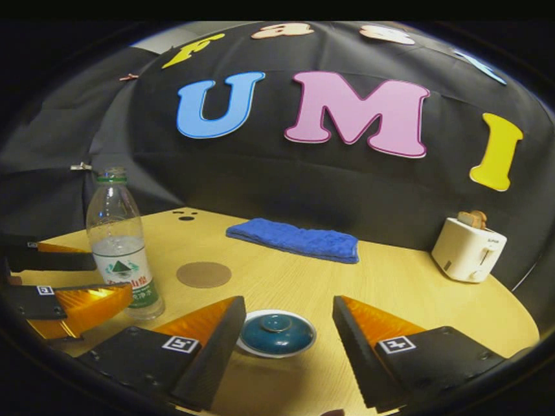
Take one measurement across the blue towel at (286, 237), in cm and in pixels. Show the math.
Real size ≈ 34.5 cm
Edge pixels: (229, 228), (357, 250)
Size in pixels = √((357 − 229)² + (250 − 228)²) = 130 px
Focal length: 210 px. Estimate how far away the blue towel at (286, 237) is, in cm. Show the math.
Depth = focal length × real size ÷ size in pixels = 210 × 34.5 ÷ 130 = 55.7 cm
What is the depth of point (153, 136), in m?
0.68
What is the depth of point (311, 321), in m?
0.25
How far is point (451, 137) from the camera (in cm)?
40.4
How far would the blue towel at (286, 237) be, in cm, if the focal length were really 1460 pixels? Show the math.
Depth = focal length × real size ÷ size in pixels = 1460 × 34.5 ÷ 130 = 387.5 cm
